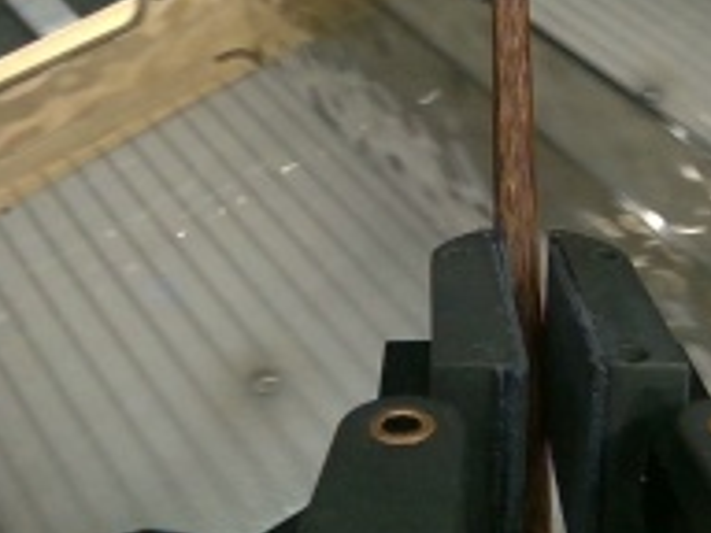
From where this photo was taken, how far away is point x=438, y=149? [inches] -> 9.3 in
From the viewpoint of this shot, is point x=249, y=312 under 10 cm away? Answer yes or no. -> no
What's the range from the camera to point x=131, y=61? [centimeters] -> 29.5 cm
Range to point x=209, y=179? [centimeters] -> 28.4 cm
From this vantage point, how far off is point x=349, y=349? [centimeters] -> 24.4 cm
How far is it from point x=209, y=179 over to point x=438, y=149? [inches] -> 3.5 in
